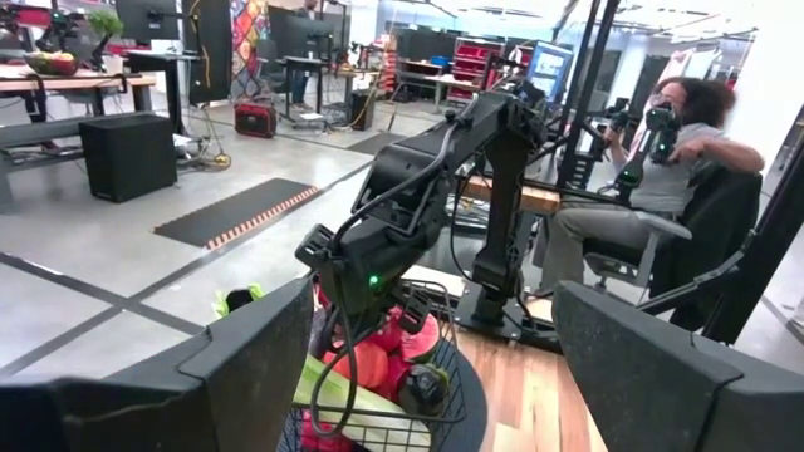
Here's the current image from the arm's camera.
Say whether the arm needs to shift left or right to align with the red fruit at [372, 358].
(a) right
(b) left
b
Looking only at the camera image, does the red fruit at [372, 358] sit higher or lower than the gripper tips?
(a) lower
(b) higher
a
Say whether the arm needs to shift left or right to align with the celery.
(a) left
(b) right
a
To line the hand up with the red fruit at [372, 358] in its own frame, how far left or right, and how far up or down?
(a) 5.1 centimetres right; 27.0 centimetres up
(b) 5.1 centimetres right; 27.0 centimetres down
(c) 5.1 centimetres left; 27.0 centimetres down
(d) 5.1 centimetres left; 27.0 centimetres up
c
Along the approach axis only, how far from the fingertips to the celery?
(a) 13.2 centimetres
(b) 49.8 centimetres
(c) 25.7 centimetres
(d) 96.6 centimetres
c
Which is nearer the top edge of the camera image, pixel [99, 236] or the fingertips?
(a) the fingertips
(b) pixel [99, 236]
b
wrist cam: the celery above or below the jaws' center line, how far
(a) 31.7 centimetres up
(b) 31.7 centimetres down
b
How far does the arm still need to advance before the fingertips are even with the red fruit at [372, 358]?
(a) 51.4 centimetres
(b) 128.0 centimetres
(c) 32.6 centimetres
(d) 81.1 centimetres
c
